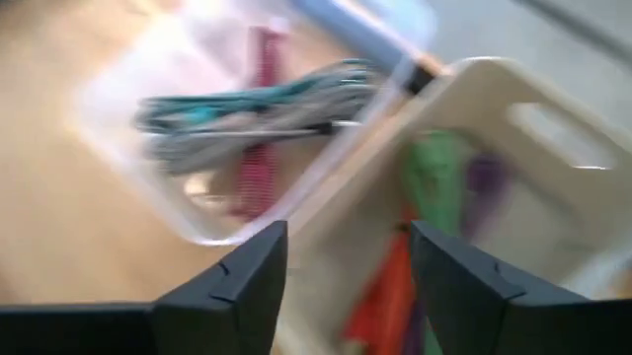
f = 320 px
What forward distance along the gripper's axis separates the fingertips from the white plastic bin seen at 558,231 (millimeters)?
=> 97 mm
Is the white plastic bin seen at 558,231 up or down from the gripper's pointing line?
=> down
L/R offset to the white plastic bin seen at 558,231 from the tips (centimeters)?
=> right by 15.3 cm
